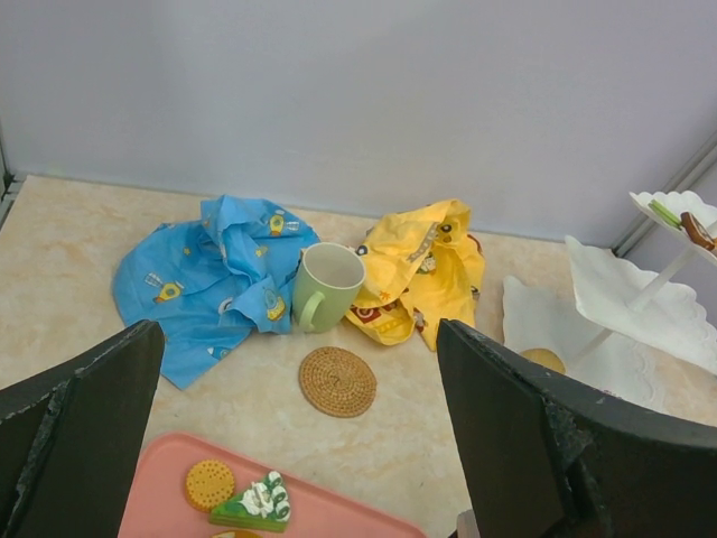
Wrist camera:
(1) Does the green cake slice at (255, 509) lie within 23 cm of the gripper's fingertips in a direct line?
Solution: no
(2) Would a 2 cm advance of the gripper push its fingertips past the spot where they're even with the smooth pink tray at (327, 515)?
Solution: no
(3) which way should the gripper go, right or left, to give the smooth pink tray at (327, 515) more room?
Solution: left
